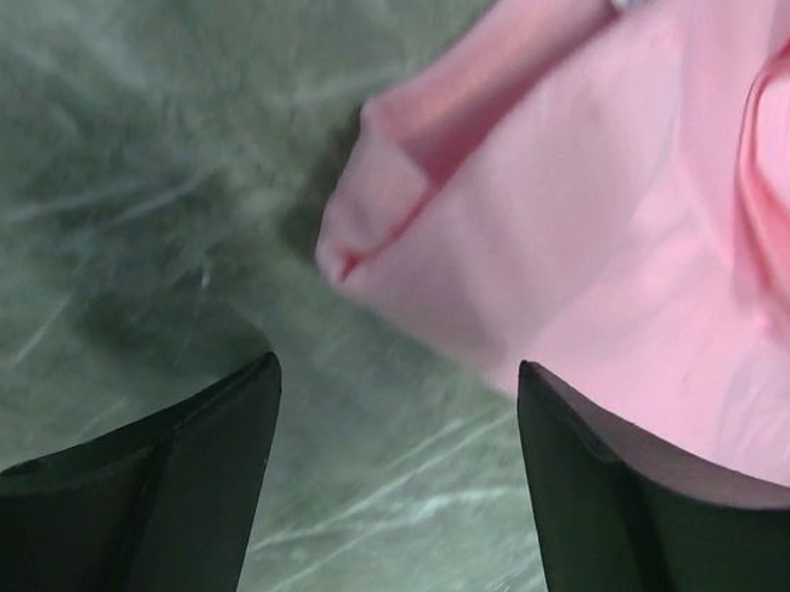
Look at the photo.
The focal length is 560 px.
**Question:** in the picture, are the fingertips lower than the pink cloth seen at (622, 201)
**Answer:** Yep.

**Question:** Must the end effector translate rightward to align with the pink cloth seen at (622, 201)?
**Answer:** Yep.

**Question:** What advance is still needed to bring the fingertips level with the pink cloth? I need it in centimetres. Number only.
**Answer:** 4.8

